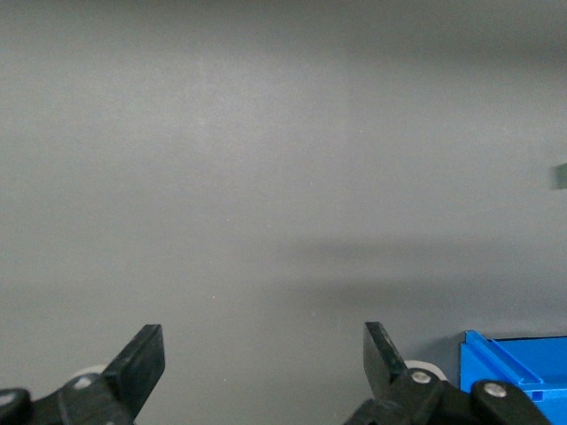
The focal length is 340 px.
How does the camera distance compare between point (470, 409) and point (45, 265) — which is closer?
point (470, 409)

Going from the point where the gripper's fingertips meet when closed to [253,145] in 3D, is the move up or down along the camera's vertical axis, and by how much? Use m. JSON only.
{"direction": "up", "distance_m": 0.167}

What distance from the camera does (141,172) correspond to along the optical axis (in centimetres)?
51.2

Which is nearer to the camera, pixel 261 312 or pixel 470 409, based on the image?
pixel 470 409

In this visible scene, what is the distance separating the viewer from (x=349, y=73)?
19.53 inches

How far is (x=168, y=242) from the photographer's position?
52.7 cm

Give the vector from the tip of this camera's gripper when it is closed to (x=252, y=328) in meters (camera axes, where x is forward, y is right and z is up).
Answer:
(0.383, -0.043, -0.117)

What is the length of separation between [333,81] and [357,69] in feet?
0.125

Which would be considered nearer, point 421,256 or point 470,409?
point 470,409

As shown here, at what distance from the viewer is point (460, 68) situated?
49.7cm

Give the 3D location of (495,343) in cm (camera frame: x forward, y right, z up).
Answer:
(50.5, 31.1, -18.8)

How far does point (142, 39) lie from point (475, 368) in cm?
68.4

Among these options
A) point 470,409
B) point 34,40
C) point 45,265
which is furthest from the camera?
point 45,265

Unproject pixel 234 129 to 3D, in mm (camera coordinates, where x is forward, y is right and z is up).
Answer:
(505, -76, 128)

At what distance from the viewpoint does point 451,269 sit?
53.7cm

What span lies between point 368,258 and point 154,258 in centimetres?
33.2

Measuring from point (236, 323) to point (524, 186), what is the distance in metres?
0.493

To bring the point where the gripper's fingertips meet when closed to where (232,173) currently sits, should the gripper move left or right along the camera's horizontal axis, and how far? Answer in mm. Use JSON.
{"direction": "left", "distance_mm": 70}

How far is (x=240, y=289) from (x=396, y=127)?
0.341 metres

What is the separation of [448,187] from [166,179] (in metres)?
0.426

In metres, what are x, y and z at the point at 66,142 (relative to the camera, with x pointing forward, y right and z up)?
(0.506, -0.326, 0.110)

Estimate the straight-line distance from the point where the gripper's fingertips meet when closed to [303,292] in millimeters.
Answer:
381

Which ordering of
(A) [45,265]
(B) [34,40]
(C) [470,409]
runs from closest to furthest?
(C) [470,409], (B) [34,40], (A) [45,265]

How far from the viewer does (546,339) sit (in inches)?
21.47

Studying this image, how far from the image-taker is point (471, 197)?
522mm

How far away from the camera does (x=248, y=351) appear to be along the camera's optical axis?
55.2 cm

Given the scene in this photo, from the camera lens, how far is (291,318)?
54.5 centimetres
